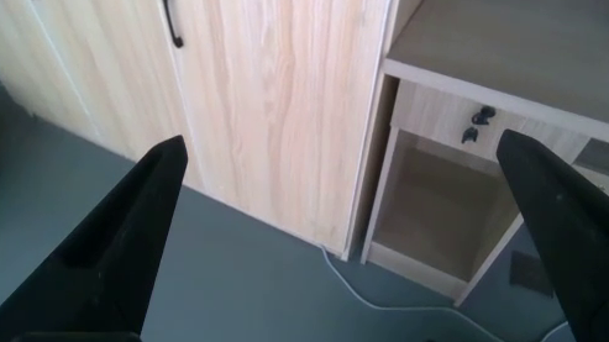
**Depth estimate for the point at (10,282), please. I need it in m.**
Roughly 1.137 m

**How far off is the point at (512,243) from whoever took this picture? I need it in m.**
Roughly 1.170 m

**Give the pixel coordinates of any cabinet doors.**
(266,72)

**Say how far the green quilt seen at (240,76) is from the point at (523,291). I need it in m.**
I don't see the green quilt anywhere in the frame.

